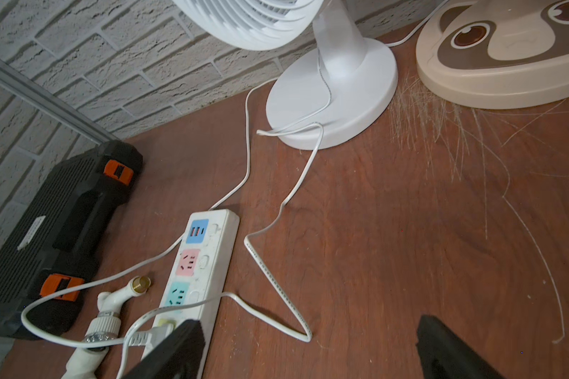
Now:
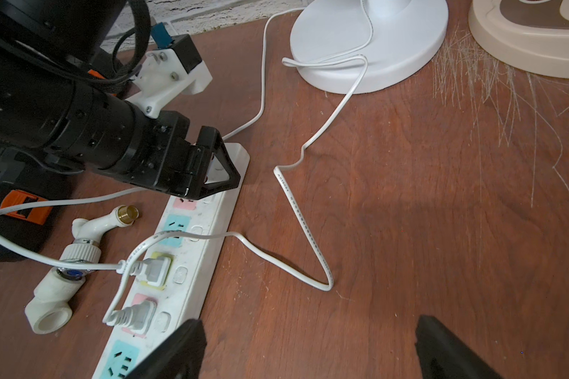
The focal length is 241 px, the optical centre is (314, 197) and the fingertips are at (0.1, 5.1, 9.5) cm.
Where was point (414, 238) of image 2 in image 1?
[383, 281]
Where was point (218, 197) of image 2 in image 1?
[211, 262]
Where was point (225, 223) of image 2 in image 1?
[219, 284]
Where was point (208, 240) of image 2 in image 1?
[204, 303]
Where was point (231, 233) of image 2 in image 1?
[225, 294]
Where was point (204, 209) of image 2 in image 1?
[200, 274]
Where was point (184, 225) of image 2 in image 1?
[184, 290]
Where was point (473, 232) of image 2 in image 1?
[434, 270]
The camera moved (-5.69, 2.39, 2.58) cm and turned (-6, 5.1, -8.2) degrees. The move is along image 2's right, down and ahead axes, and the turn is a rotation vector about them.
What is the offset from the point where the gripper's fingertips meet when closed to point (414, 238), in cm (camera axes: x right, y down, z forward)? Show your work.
In image 1: (383, 281)
Lens distortion: small
Corrected for the turn = (383, 281) rotated by (6, -5.1, 8.2) degrees = (348, 259)
Parallax in x = 348 − 414 = -66 px
Pixels from centre = 348 − 314 = 34 px
Depth = (focal length × move right − pixels from centre × move ahead) ÷ parallax = (241 × (-5.69) − 34 × 2.58) ÷ (-66) = (-1371.29 − 87.72) ÷ (-66) = -1459.01 ÷ (-66) = 22.1 cm
Right of the camera ≈ 9.2 cm
Down from the camera ≈ 3.5 cm
Offset = (right, down, depth) − fingertips = (9.2, 3.5, 22.1) − (0.1, 5.1, 9.5) = (9.1, -1.6, 12.6) cm
Between the fingers? no
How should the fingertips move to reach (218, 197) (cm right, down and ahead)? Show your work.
In image 1: (211, 262)
Lens distortion: small
Corrected for the turn = (211, 262) rotated by (6, -5.1, 8.2) degrees = (180, 221)
Parallax in x = 180 − 218 = -38 px
Pixels from centre = 180 − 314 = -134 px
Depth = (focal length × move right − pixels from centre × move ahead) ÷ parallax = (241 × (-5.69) − (-134) × 2.58) ÷ (-38) = (-1371.29 − (-345.72)) ÷ (-38) = -1025.57 ÷ (-38) = 27.0 cm
Right of the camera = (x − centre x) × depth ÷ focal length = (218 − 314) × 27.0 ÷ 241 = -10.8 cm
Down from the camera = (y − centre y) × depth ÷ focal length = (197 − 197) × 27.0 ÷ 241 = 0.0 cm
Offset = (right, down, depth) − fingertips = (-10.8, 0.0, 27.0) − (0.1, 5.1, 9.5) = (-10.9, -5.1, 17.5) cm
Between the fingers? no
